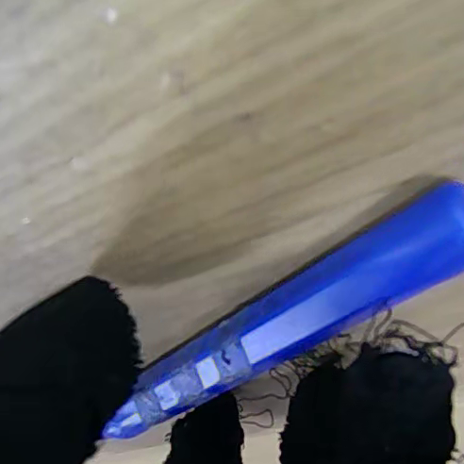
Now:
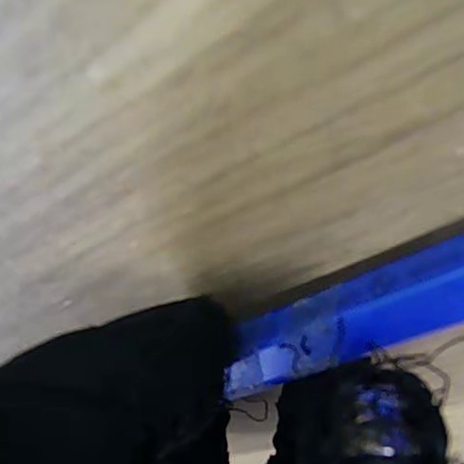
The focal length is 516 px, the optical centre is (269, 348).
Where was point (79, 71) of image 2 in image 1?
[65, 163]
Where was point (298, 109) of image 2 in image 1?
[231, 195]
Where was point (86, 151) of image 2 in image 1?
[68, 214]
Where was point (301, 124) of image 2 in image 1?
[234, 204]
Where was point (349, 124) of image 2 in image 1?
[271, 206]
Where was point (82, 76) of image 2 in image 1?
[67, 166]
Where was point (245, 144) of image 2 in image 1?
[193, 215]
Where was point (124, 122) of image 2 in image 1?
[99, 196]
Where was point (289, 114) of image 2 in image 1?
[225, 197]
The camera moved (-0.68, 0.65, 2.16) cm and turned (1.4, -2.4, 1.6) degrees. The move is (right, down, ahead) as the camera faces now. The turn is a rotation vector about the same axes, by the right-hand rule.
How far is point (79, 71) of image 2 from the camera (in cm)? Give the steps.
Same point in image 1: (65, 163)
Lens distortion: small
Without the rotation = (65, 163) rotated by (-1.4, 2.4, -1.6) degrees = (86, 185)
Parallax in y = 185 − 71 = 114 px
Pixels from centre = 185 − 348 = -163 px
Depth = (focal length × move down − pixels from centre × move ahead) / parallax = (516 × 0.65 − (-163) × 2.16) / 114 = (335.4 − (-352.08)) / 114 = 687.48 / 114 = 6.0 cm
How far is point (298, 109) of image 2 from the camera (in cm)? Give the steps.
Same point in image 1: (231, 195)
Lens distortion: small
Without the rotation = (231, 195) rotated by (-1.4, 2.4, -1.6) degrees = (249, 210)
Parallax in y = 210 − 109 = 101 px
Pixels from centre = 210 − 348 = -138 px
Depth = (focal length × move down − pixels from centre × move ahead) / parallax = (516 × 0.65 − (-138) × 2.16) / 101 = (335.4 − (-298.08)) / 101 = 633.48 / 101 = 6.3 cm
